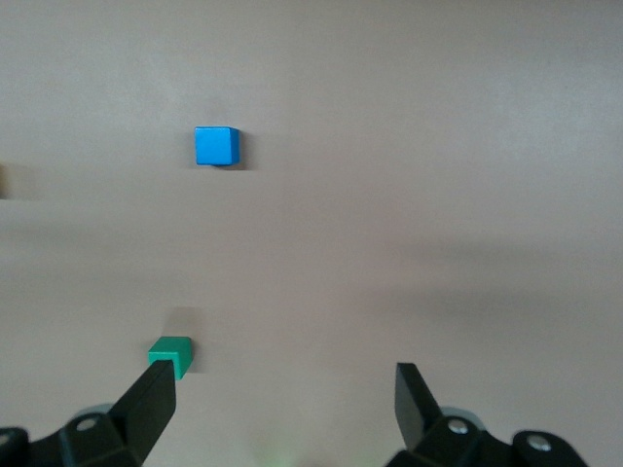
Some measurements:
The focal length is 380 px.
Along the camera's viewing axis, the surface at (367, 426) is 64.1 centimeters out.
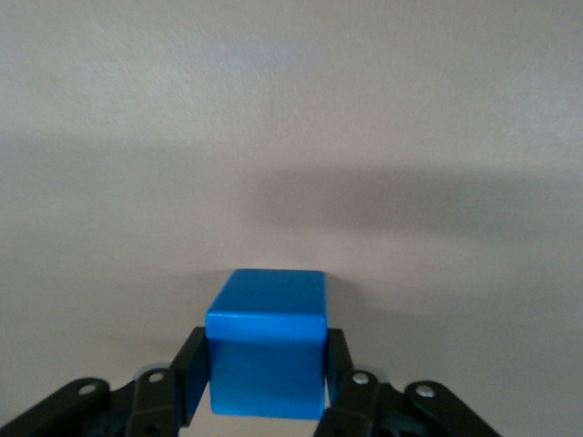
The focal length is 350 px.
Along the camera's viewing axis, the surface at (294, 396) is 14.5 centimeters out.
